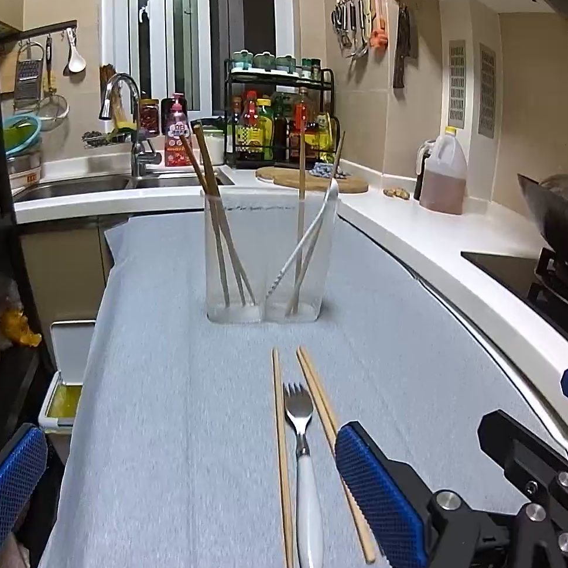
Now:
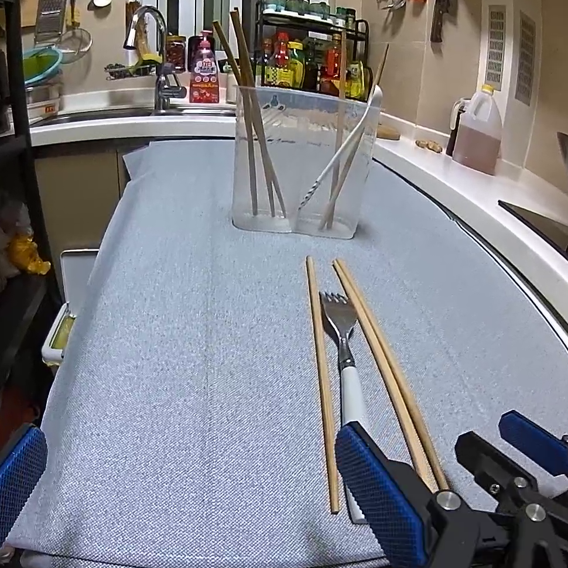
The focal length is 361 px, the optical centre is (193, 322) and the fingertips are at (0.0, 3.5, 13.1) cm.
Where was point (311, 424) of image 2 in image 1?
[272, 505]
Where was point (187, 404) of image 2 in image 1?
[174, 497]
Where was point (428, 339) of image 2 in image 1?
[380, 417]
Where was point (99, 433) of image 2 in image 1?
[109, 523]
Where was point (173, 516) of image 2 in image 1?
out of view
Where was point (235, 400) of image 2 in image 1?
[211, 491]
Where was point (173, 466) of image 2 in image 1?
[166, 544]
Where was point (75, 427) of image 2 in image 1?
[89, 519]
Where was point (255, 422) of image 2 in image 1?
[227, 507]
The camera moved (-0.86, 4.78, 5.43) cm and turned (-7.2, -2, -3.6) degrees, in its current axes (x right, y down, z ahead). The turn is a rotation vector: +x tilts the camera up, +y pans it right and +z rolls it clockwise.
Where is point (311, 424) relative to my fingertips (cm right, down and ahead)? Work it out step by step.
In image 1: (272, 505)
Lens distortion: noticeable, but triangulation still works here
Corrected for the turn = (272, 505) rotated by (7.2, 2, 3.6) degrees = (271, 457)
Disparity in x = 271 − 311 = -40 px
Pixels from centre = 271 − 193 = 78 px
Depth = (focal length × move right − pixels from centre × move ahead) / disparity = (361 × (-0.86) − 78 × 5.43) / (-40) = (-310.46 − 423.54) / (-40) = -734 / (-40) = 18.4 cm
Right of the camera ≈ 6.5 cm
Down from the camera ≈ 5.6 cm
From the fingertips = (right, down, depth) − fingertips = (6.5, 5.6, 18.4) − (0.0, 3.5, 13.1) = (6.5, 2.1, 5.3) cm
Between the fingers? no
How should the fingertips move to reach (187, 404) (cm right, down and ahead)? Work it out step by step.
In image 1: (174, 497)
Lens distortion: too large to triangulate
Estimated depth ≈ 19.8 cm
Right of the camera = (x − centre x) × depth / focal length = (187 − 193) × 19.8 / 361 = -0.3 cm
Down from the camera = (y − centre y) × depth / focal length = (404 − 322) × 19.8 / 361 = 4.5 cm
From the fingertips = (right, down, depth) − fingertips = (-0.3, 4.5, 19.8) − (0.0, 3.5, 13.1) = (-0.3, 1.0, 6.7) cm
Between the fingers? no
